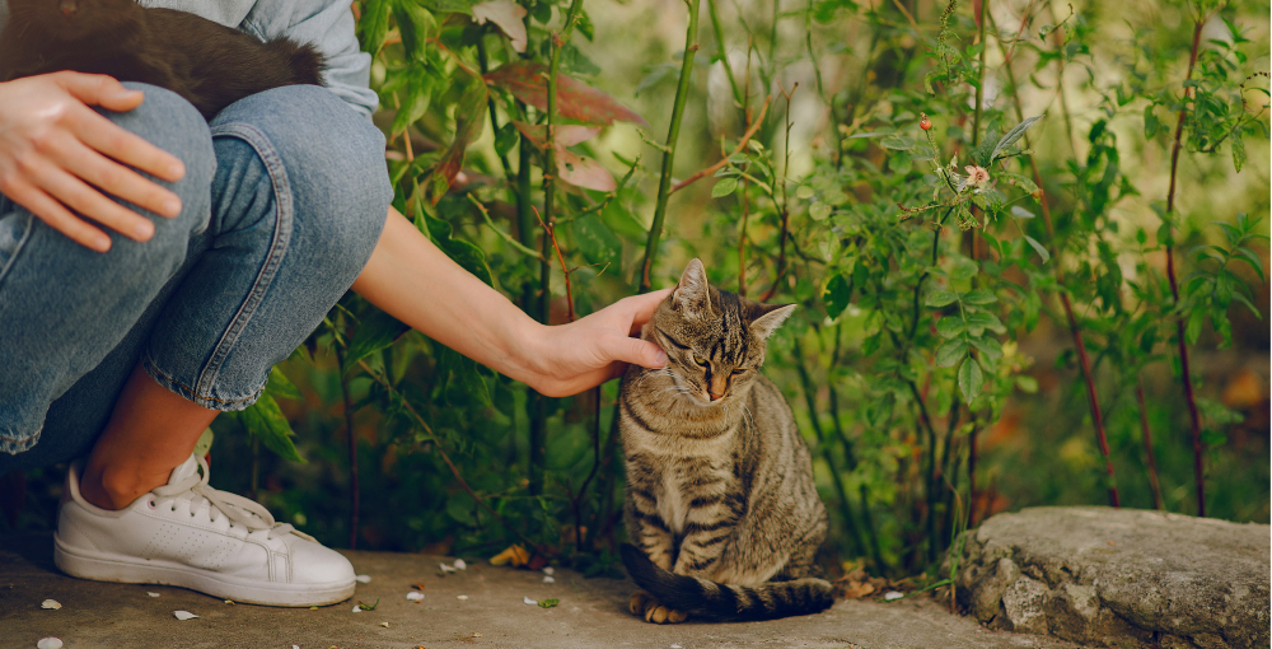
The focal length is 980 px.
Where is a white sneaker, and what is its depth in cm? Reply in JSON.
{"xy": [199, 545], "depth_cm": 79.4}
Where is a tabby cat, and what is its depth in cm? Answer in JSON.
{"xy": [718, 468], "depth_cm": 88.6}
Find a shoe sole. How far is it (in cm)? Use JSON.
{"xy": [196, 579], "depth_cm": 79.9}
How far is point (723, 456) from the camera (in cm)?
88.7
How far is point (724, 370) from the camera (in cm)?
87.9
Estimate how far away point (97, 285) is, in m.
0.589
